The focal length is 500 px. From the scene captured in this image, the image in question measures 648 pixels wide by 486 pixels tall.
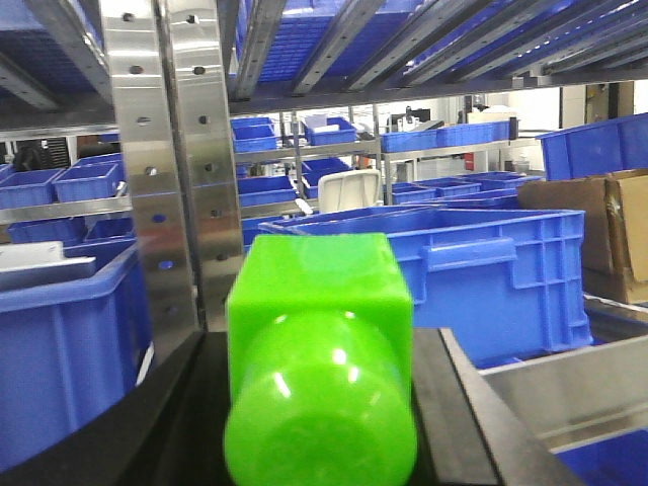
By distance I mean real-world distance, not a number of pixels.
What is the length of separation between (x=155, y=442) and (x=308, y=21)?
2.778ft

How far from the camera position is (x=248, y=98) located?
1.214 meters

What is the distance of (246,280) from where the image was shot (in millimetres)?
93

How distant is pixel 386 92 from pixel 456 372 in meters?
1.256

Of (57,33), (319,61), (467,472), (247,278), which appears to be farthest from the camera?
(319,61)

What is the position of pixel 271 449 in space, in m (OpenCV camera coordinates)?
(-0.006, 0.034, 0.074)

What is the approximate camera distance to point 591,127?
4.353ft

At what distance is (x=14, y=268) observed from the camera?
1.642 ft

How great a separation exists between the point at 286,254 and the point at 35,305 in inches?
15.47

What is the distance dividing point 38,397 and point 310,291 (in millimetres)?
424

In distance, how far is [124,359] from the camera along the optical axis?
482 mm

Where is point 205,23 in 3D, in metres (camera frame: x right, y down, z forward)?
(-0.103, -0.189, 0.481)

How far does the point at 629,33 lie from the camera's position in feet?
3.645

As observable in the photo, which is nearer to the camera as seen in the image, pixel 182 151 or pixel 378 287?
pixel 378 287

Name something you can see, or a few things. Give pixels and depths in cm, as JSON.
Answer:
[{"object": "large blue bin", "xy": [496, 267], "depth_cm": 56.6}, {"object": "bright green block", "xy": [316, 294], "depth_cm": 8.5}]

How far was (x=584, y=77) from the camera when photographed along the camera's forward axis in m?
1.395

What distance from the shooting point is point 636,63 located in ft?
4.758

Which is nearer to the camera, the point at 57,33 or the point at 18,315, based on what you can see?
the point at 18,315
